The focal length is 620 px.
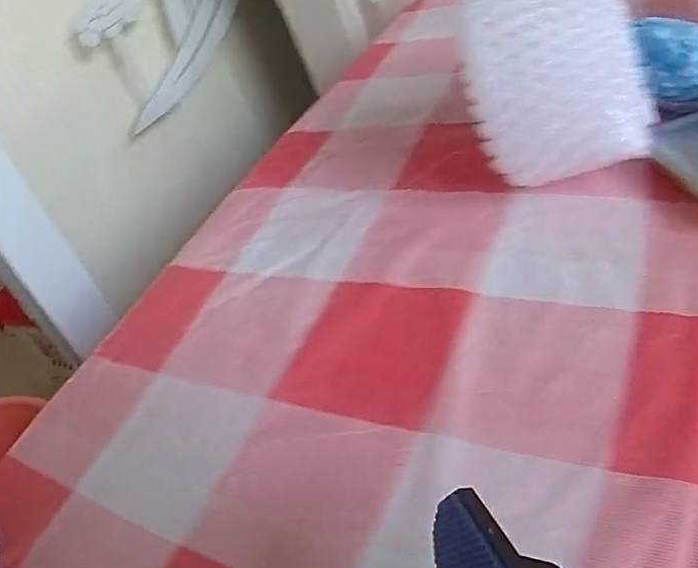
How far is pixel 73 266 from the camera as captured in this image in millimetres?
444

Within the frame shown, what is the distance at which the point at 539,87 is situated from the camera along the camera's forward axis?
0.201 m

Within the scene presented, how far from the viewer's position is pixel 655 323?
0.574ft

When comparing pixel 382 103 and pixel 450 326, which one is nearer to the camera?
pixel 450 326

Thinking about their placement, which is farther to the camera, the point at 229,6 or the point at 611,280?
the point at 229,6

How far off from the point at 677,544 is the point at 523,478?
0.046 m

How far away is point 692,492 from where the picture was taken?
134 mm

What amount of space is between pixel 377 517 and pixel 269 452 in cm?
4.4

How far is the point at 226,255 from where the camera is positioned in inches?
10.76

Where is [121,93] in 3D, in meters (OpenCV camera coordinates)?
(-0.194, -0.173, 0.505)

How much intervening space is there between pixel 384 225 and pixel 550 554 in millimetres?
150

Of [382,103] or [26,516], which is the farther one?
[382,103]

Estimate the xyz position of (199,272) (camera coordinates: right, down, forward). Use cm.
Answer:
(-6.7, -0.6, 27.1)

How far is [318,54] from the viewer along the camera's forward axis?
546 millimetres

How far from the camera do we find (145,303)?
267 mm

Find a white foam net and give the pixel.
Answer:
[558, 81]

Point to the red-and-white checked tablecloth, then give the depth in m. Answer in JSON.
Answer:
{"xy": [426, 384], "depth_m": 0.187}

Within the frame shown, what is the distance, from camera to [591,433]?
157 millimetres

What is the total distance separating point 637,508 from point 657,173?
0.459 ft
